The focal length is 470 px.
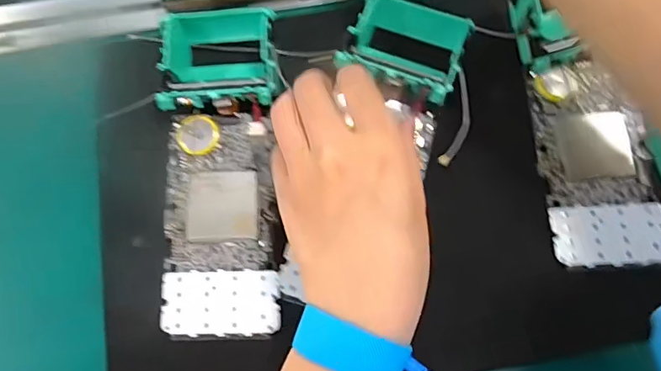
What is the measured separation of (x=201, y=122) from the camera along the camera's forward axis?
28.4cm

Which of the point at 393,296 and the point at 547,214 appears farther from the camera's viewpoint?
the point at 547,214

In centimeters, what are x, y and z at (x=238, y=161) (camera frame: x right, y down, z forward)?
(-5.5, -1.4, 28.0)

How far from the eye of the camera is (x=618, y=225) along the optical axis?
0.932 ft

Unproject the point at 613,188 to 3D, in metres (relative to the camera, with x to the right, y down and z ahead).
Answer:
(0.171, 0.002, 0.289)

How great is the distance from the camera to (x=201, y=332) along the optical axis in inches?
10.34

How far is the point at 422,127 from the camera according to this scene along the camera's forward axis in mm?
288

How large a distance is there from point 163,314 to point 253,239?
0.212 feet

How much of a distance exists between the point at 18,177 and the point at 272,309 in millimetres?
1149

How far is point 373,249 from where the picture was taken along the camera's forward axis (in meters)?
0.207

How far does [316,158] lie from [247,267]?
3.64 inches

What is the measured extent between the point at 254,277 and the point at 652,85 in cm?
22.0

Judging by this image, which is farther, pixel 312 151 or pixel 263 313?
pixel 263 313

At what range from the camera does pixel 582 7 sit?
225mm

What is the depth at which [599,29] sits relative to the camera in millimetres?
224

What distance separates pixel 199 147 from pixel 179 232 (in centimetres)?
5.2

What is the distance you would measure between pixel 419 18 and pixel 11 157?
118.8cm

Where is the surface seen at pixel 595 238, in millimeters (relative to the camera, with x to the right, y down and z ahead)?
(157, 31, 284)

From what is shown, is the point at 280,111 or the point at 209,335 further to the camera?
the point at 209,335

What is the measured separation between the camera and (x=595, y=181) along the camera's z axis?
29.0cm

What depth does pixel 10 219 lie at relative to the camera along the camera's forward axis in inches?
44.43
